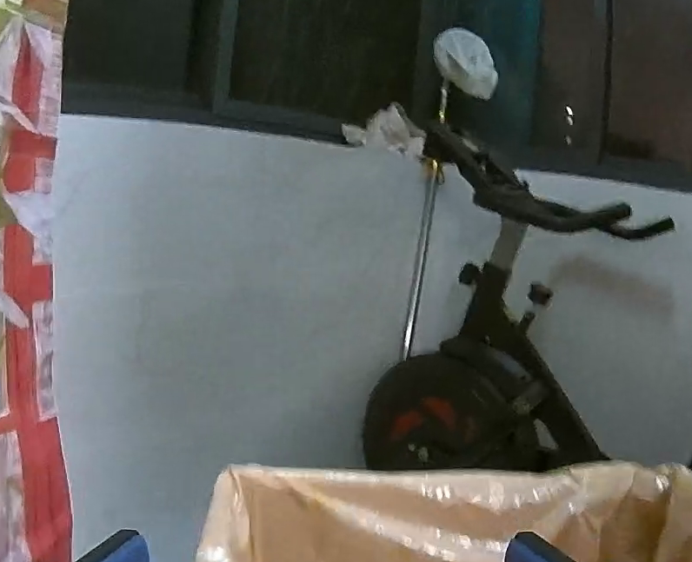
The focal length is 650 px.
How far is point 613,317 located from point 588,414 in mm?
248

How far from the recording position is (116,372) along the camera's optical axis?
1.128 m

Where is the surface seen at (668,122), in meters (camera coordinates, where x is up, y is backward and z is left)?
(0.430, -1.474, -0.811)

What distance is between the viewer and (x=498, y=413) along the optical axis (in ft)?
4.393

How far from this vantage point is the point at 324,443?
1.599 meters

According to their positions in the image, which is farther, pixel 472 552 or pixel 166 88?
pixel 166 88

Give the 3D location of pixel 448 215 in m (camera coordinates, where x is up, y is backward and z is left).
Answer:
(0.187, -1.809, -0.285)

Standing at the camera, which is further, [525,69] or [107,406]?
[525,69]

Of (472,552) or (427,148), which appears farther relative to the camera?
(427,148)

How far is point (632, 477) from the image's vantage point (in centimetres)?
37.0

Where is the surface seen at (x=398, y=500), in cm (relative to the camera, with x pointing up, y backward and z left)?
(-12.1, -34.5, -3.0)

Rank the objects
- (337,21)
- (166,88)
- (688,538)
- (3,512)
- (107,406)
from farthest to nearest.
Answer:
(337,21), (166,88), (107,406), (3,512), (688,538)

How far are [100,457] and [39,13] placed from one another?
31.24 inches

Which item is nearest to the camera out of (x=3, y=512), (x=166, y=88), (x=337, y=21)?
(x=3, y=512)

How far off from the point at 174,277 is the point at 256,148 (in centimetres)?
33.9

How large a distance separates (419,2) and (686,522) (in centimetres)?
184.1

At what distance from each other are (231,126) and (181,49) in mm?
219

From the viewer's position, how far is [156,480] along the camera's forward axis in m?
1.212

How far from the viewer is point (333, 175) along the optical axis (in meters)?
1.543

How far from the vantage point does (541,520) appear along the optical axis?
1.149 feet

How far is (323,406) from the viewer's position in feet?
5.200

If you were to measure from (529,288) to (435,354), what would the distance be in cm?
27.8

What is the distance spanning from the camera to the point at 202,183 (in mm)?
1261
